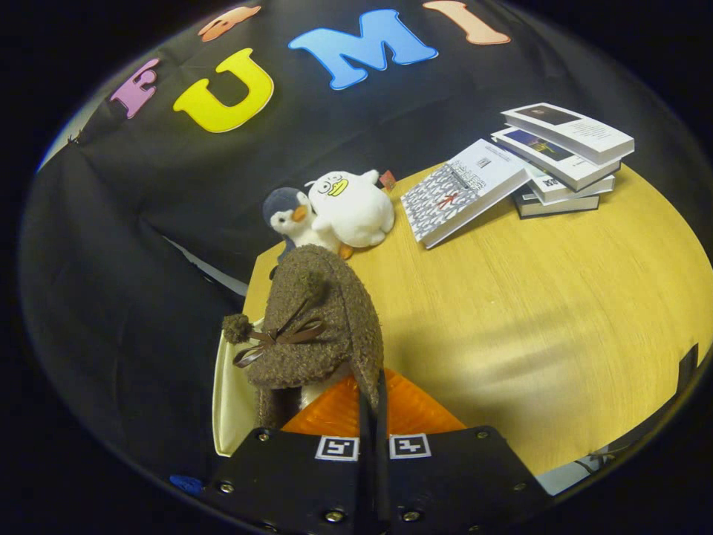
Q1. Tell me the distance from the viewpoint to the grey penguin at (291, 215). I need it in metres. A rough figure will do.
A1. Maybe 0.46m.

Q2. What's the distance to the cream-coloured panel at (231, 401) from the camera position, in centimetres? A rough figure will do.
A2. I'd say 28cm.

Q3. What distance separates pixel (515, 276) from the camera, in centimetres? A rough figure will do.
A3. It's roughly 33cm from the lens.

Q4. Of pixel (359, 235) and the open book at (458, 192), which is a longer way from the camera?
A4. It's pixel (359, 235).

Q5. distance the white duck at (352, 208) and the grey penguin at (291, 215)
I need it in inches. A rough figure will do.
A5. Just about 5in.

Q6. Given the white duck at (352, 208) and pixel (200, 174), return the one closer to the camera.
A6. The white duck at (352, 208) is in front.

